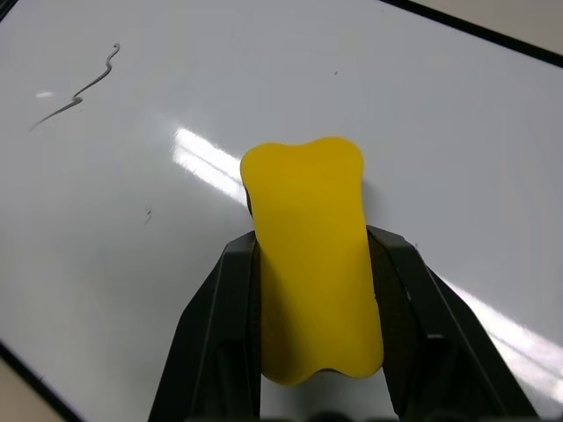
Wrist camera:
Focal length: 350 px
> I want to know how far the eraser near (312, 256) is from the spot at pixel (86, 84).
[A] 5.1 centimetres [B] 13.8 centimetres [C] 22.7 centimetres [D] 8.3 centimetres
[B]
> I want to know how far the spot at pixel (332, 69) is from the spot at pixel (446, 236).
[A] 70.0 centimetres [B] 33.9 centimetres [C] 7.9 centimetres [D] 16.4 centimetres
[C]
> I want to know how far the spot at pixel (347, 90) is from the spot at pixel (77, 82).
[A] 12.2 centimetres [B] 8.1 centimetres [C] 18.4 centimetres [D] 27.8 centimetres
[A]
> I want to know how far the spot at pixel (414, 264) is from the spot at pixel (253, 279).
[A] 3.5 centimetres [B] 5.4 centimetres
[A]
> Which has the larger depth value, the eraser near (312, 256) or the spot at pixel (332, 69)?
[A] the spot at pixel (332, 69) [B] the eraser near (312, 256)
[A]
